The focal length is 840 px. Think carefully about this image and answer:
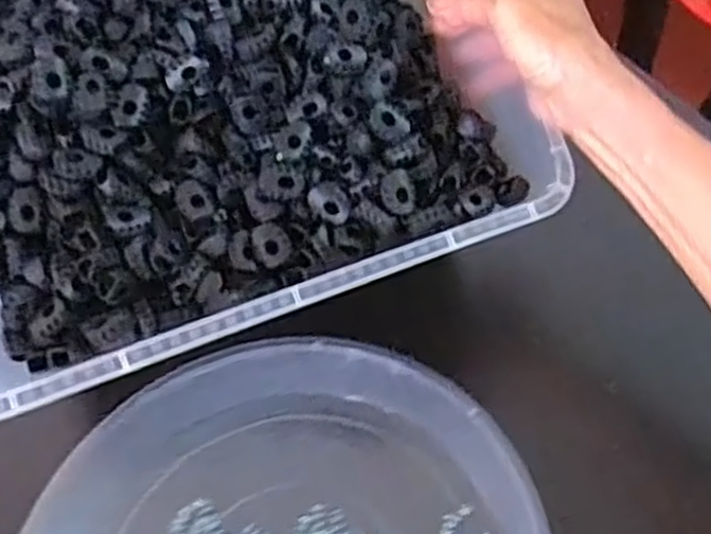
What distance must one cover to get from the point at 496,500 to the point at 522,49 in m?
0.219

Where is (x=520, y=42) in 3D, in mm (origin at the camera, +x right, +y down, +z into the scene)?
(79, -107, 387)

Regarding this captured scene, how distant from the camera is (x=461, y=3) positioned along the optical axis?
0.411 meters

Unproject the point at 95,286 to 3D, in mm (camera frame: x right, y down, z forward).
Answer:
(-119, 8, 404)

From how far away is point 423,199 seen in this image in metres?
0.412

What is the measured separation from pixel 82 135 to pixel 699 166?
289 mm

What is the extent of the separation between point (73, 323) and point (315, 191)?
0.425 ft

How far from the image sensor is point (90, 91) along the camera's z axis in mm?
409

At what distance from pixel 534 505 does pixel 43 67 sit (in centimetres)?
31.0

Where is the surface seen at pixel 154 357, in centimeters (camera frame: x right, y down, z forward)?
(-8.3, 3.7, 36.5)

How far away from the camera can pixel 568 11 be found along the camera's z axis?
382 millimetres

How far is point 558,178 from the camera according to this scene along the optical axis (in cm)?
40.2

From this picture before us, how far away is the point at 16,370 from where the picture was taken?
42.1cm

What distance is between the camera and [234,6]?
16.92 inches

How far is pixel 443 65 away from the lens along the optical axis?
1.507 ft

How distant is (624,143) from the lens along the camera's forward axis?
0.380m

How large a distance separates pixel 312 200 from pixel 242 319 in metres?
0.073

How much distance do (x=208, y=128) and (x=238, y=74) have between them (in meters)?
0.032
